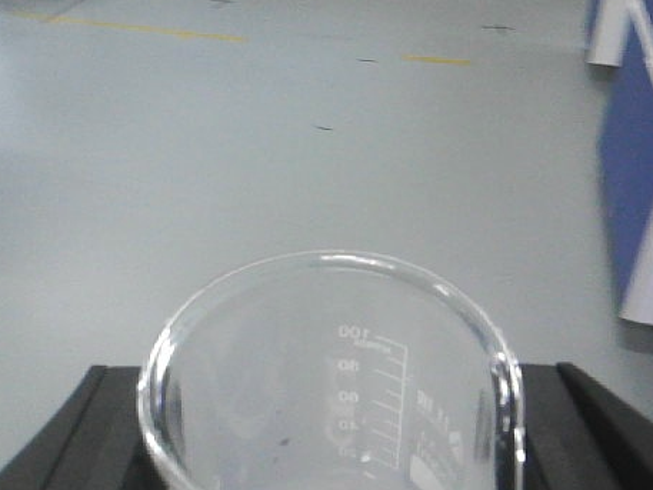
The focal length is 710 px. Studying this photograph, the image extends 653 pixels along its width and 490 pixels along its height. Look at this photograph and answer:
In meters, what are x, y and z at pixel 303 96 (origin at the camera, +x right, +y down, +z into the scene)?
(-0.085, -0.546, 2.579)

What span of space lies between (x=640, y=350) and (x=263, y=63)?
183.3cm

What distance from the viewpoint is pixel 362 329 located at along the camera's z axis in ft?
0.450

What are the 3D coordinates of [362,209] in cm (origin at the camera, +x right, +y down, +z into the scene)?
(10.0, -10.1, 199.1)

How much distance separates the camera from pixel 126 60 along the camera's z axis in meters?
2.816

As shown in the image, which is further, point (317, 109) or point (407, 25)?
point (407, 25)

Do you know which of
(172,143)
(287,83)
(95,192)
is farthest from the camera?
(287,83)

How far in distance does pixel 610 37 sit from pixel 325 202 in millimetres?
1340

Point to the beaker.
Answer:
[336,400]

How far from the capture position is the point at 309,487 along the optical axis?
0.471ft

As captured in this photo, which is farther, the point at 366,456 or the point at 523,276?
the point at 523,276

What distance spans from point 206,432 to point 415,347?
41 millimetres

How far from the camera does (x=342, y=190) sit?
2071 millimetres

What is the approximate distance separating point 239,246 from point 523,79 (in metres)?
1.483

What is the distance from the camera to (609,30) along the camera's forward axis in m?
2.561

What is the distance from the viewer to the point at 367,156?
2235 mm

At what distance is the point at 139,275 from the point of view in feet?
5.710

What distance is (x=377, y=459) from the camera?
144 millimetres
